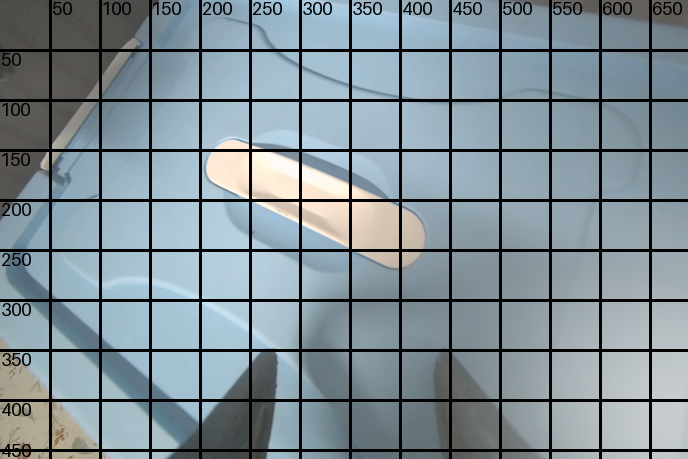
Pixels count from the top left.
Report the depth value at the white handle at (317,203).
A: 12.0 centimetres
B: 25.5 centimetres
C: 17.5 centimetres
A: 12.0 centimetres

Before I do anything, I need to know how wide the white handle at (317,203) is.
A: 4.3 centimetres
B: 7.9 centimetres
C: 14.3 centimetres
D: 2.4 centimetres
D: 2.4 centimetres

